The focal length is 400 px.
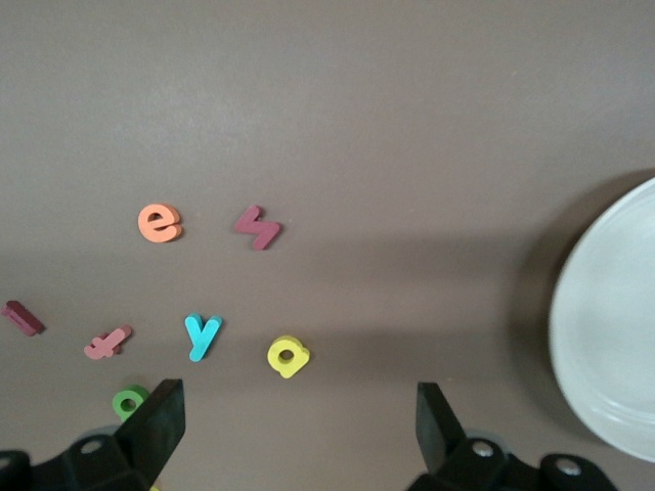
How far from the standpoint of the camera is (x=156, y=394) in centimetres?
13.5

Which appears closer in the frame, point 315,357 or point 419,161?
point 419,161

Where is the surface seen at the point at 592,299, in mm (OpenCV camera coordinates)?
(171, 34, 256)

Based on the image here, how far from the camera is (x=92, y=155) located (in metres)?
0.263

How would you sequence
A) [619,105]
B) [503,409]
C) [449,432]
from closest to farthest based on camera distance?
[449,432] → [619,105] → [503,409]

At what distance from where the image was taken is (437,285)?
26.7 centimetres

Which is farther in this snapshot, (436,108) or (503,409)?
(503,409)

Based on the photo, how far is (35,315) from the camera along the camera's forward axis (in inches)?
11.15

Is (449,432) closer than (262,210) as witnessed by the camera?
Yes

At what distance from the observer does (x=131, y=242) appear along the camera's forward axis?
10.68 inches

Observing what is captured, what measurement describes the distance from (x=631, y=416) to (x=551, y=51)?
0.809ft

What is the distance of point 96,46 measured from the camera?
251 mm

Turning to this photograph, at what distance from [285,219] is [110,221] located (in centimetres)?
12.1

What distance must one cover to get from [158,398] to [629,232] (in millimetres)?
281

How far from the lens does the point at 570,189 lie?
9.96 inches

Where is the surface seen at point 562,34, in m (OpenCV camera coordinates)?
(0.141, -0.130, 0.238)

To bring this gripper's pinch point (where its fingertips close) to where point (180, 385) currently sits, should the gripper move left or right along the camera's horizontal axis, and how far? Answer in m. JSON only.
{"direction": "left", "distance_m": 0.046}

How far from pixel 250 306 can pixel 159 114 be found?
0.141 m

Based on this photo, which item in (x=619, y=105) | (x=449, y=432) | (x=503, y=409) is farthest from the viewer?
(x=503, y=409)

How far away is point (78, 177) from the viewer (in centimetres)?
26.5

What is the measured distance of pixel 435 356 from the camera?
27.6 centimetres

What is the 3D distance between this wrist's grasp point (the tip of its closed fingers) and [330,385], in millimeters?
126

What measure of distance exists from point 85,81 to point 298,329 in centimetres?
21.6

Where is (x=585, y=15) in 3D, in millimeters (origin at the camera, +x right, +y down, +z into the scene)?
(154, -139, 236)

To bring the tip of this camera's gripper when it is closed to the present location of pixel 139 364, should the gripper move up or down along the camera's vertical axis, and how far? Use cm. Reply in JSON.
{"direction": "down", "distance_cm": 2.6}

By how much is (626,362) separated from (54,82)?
1.386 feet

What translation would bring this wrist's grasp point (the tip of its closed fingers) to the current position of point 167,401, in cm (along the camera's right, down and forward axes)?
(-4.5, -0.7, -2.9)
